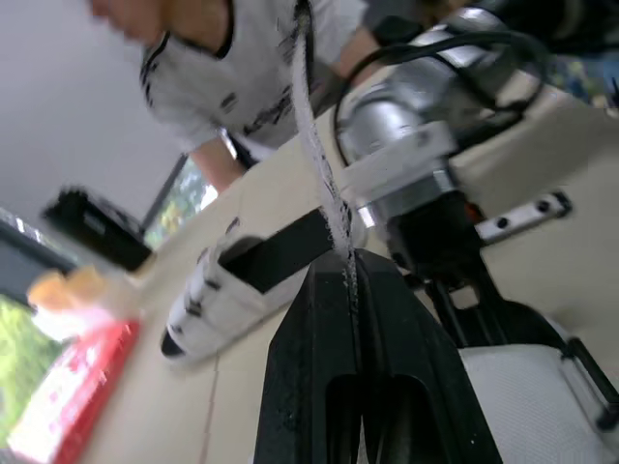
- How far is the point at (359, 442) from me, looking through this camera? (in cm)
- 6.5 centimeters.
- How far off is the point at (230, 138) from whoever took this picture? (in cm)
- 90.8 centimeters.
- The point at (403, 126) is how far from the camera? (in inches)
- 8.0 inches.
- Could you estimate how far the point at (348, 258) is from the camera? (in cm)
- 8.9 centimeters.
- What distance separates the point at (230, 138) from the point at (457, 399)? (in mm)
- 912 millimeters.
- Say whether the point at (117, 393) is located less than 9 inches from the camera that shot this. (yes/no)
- No.
